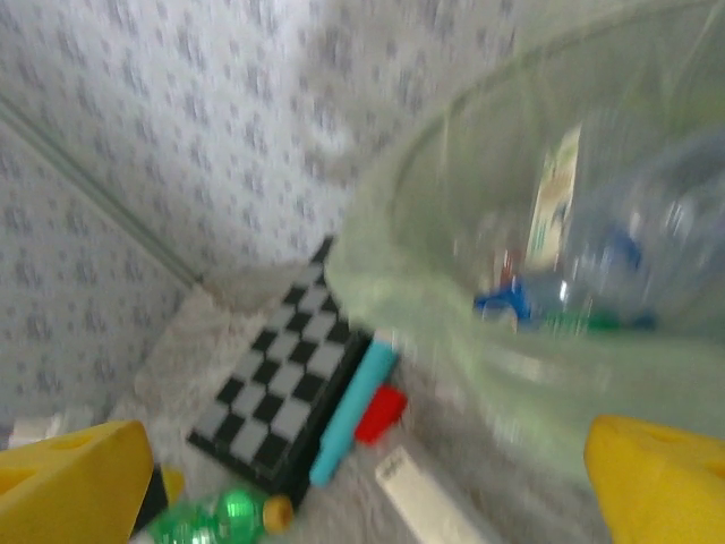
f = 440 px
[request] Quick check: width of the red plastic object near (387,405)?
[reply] 1.3 inches.
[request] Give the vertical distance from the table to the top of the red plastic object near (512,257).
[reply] 8.7 inches.
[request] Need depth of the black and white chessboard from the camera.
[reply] 20.0 inches.
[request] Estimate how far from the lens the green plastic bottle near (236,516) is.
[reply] 16.9 inches.
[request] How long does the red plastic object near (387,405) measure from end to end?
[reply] 2.6 inches.
